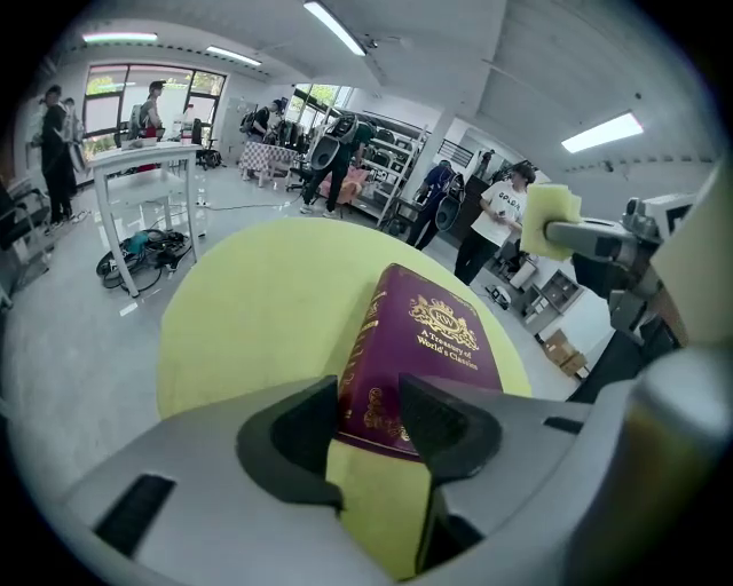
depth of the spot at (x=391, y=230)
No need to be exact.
Somewhere near 3010 mm.
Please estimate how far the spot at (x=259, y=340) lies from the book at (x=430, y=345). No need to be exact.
That's roughly 154 mm.
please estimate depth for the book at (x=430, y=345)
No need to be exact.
About 152 mm.
